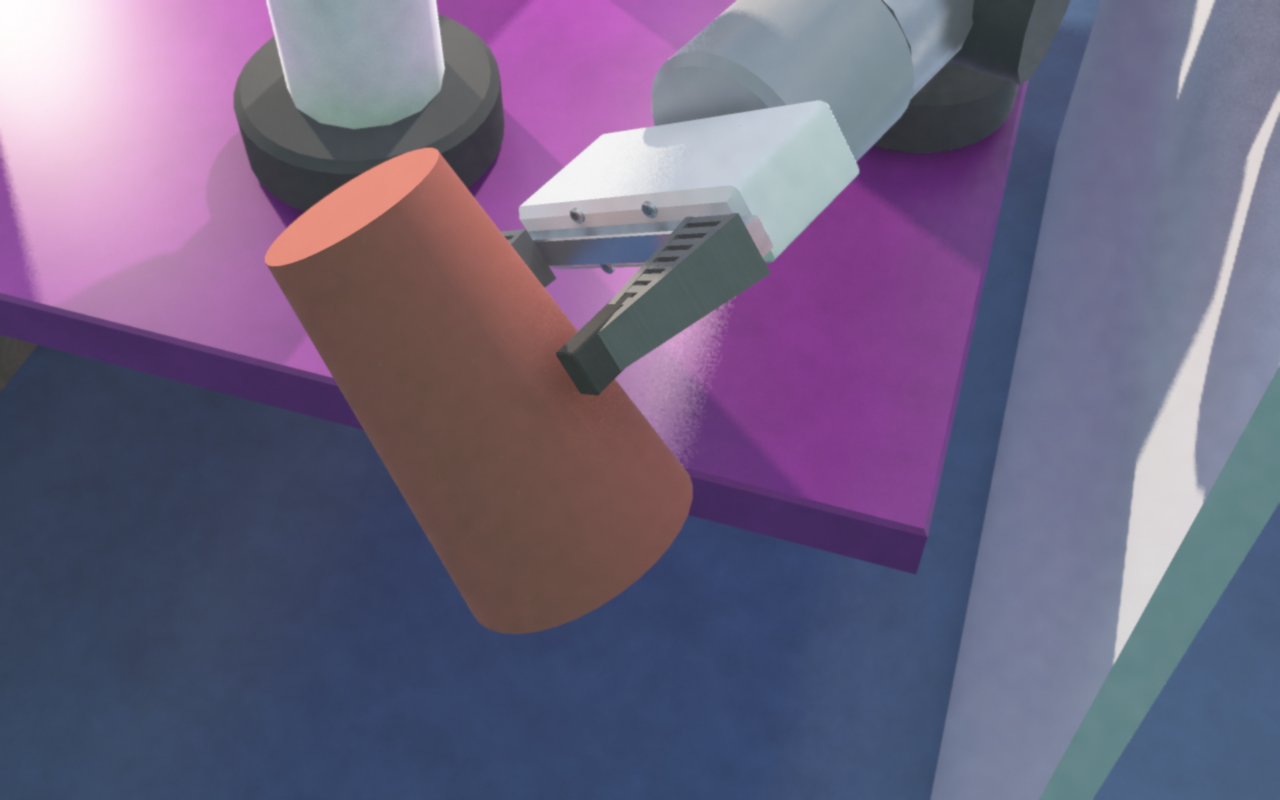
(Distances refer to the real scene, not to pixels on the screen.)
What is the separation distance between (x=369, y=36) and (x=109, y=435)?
3.256 feet

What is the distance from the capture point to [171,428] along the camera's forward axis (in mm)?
1445

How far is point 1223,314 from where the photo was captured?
18.90 inches

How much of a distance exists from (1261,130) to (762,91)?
0.687 feet

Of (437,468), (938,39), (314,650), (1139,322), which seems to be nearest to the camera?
(437,468)

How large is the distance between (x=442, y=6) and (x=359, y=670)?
2.393ft

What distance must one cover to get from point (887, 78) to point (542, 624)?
0.19 m

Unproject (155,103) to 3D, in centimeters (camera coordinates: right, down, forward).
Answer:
(-23.2, -14.2, 66.7)

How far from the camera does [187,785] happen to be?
1.20 m

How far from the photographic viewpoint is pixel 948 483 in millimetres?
1404

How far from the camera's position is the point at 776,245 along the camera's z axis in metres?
0.37

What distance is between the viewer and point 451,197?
1.107ft

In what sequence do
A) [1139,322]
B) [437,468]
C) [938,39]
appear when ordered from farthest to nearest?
[1139,322] → [938,39] → [437,468]

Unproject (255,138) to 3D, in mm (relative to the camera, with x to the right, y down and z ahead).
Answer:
(-166, -113, 602)

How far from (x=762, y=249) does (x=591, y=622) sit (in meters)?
0.98

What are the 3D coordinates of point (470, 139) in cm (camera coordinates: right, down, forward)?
(-7.4, -11.4, 60.8)

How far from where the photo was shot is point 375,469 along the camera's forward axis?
141.3cm

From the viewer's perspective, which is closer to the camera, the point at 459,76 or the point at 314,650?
the point at 459,76

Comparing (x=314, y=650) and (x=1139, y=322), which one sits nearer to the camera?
(x=1139, y=322)

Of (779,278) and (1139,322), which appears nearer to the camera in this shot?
(779,278)

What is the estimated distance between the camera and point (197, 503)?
138.6 centimetres

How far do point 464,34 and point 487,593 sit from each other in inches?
14.03

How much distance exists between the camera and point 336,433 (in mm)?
1442
